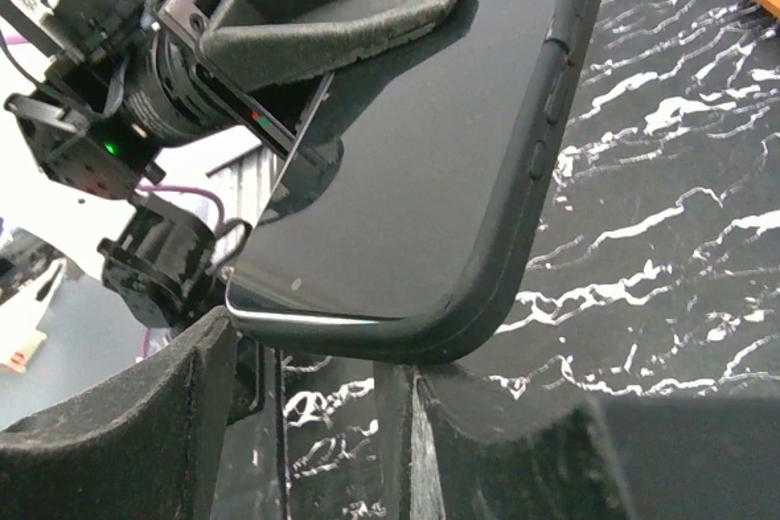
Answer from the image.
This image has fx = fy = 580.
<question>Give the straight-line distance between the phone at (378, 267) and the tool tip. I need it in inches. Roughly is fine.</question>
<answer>Something like 2 in.</answer>
